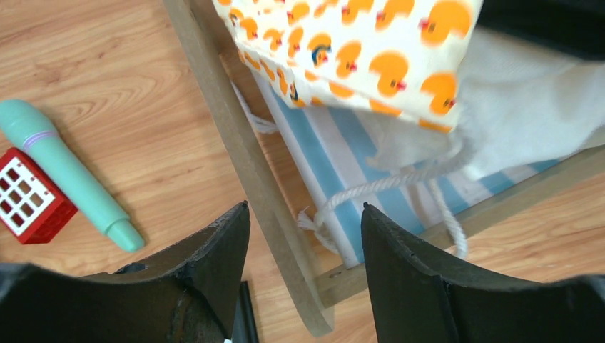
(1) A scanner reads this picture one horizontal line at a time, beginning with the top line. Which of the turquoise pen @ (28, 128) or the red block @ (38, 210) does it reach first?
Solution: the turquoise pen
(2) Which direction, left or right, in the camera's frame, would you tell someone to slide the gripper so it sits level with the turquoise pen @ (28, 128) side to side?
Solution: left
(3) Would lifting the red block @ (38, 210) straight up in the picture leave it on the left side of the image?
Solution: yes
